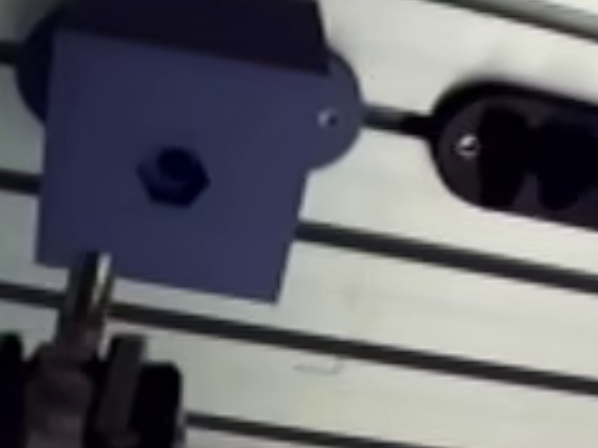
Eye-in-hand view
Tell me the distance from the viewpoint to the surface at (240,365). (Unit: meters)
About 0.394 meters

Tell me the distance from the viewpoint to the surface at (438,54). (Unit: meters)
About 0.329 meters

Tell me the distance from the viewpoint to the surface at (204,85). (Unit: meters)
About 0.259 meters

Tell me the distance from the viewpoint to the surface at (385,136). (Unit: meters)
About 0.344 meters

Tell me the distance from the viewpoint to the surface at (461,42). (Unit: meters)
About 0.327 meters

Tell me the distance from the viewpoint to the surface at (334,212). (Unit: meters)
About 0.359 meters

